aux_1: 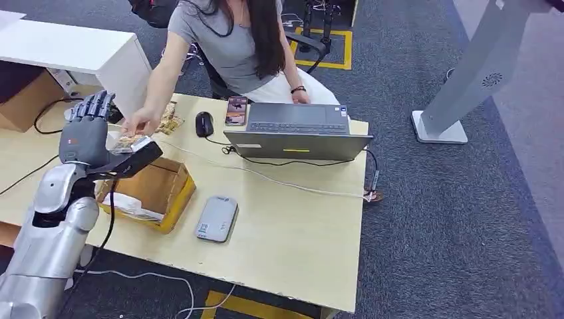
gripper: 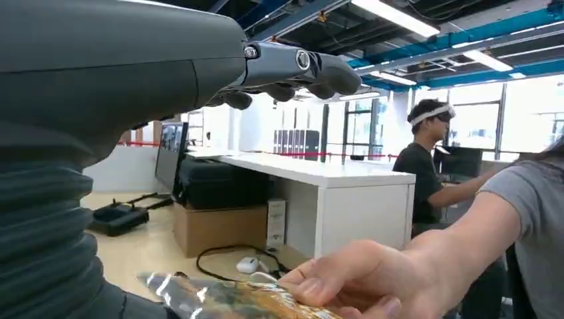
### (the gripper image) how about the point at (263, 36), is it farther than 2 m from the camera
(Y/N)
Y

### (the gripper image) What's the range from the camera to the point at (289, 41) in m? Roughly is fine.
4.3

